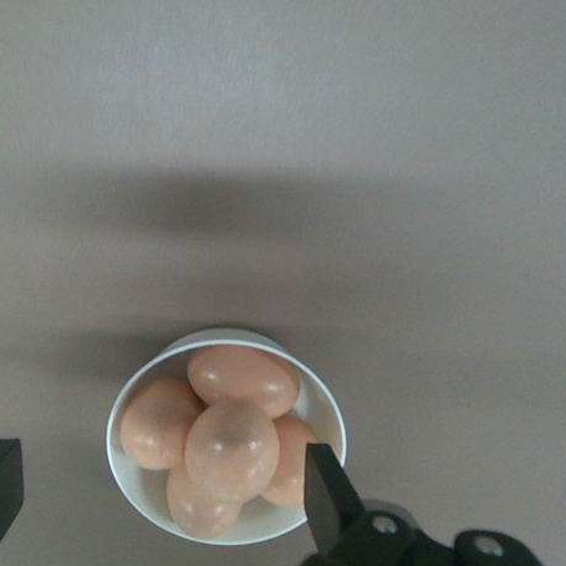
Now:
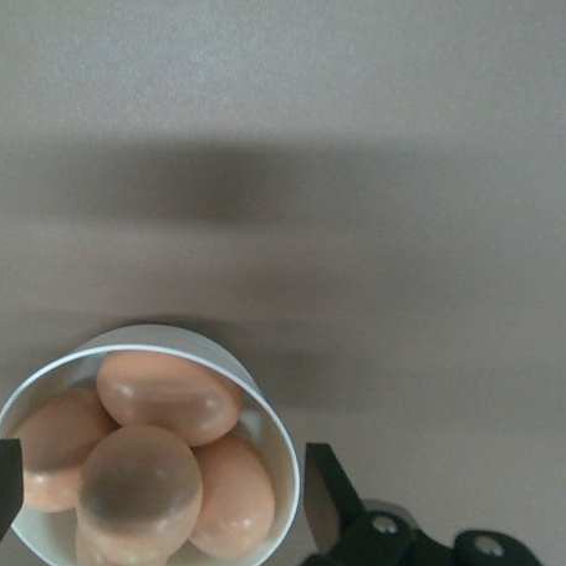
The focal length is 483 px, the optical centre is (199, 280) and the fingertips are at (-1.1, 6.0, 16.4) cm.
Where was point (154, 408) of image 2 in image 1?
[235, 390]
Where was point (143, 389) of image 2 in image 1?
[226, 376]
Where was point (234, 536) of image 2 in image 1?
[294, 489]
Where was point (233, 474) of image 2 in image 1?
[293, 441]
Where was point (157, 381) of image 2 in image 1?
[237, 369]
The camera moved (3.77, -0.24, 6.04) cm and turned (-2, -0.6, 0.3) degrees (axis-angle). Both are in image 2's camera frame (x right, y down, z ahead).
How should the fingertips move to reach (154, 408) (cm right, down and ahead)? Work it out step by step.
In image 1: (235, 390)
Lens distortion: small
Without the rotation = (235, 390) rotated by (2, 0.6, -0.3) degrees = (240, 372)
Disparity in x = 240 - 154 = 86 px
Pixels from centre = 240 - 199 = 41 px
Depth = (focal length * move right - pixels from centre * move ahead) / disparity = (483 * 3.77 - 41 * 6.04) / 86 = (1820.91 - 247.64) / 86 = 1573.27 / 86 = 18.3 cm
Right of the camera = (x - centre x) * depth / focal length = (154 - 199) * 18.3 / 483 = -1.7 cm
Down from the camera = (y - centre y) * depth / focal length = (408 - 280) * 18.3 / 483 = 4.8 cm
Offset = (right, down, depth) - fingertips = (-1.7, 4.8, 18.3) - (-1.1, 6.0, 16.4) = (-0.6, -1.2, 1.9) cm
Between the fingers? no
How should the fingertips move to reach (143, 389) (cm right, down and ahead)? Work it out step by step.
In image 1: (226, 376)
Lens distortion: small
Without the rotation = (226, 376) rotated by (2, 0.6, -0.3) degrees = (231, 358)
Disparity in x = 231 - 143 = 88 px
Pixels from centre = 231 - 199 = 32 px
Depth = (focal length * move right - pixels from centre * move ahead) / disparity = (483 * 3.77 - 32 * 6.04) / 88 = (1820.91 - 193.28) / 88 = 1627.63 / 88 = 18.5 cm
Right of the camera = (x - centre x) * depth / focal length = (143 - 199) * 18.5 / 483 = -2.1 cm
Down from the camera = (y - centre y) * depth / focal length = (389 - 280) * 18.5 / 483 = 4.2 cm
Offset = (right, down, depth) - fingertips = (-2.1, 4.2, 18.5) - (-1.1, 6.0, 16.4) = (-1.0, -1.8, 2.1) cm
Between the fingers? no
